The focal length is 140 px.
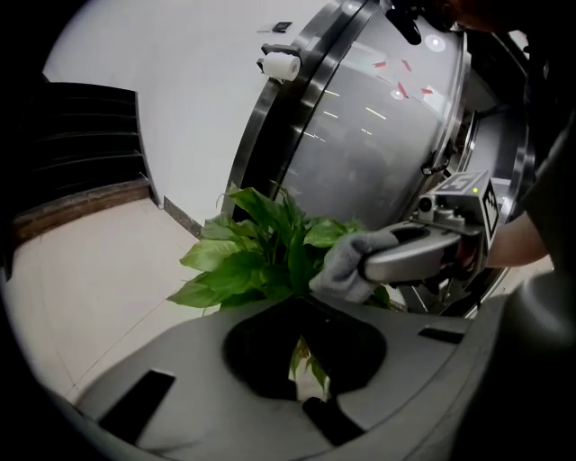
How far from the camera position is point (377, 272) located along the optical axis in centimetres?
10.8

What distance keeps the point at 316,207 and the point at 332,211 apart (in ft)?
0.201

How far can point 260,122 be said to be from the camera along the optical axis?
0.361 meters

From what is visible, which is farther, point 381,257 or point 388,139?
point 388,139

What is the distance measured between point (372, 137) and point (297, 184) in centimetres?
31.1

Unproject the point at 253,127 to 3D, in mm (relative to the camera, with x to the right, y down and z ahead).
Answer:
(-121, -335, 372)

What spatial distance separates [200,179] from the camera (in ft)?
1.764

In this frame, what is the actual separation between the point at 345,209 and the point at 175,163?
842 millimetres

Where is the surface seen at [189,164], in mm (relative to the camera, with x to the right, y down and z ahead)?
(-482, -316, 524)

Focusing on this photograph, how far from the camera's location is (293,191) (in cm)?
49.5

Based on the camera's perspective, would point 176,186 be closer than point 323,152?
No

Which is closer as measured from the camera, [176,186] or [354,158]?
[354,158]

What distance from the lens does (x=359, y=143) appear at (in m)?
0.383

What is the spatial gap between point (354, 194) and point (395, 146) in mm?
229

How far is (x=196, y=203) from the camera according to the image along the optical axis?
592 mm

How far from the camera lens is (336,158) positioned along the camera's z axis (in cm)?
42.1

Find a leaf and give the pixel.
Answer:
(317, 370)

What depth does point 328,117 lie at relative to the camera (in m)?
0.374
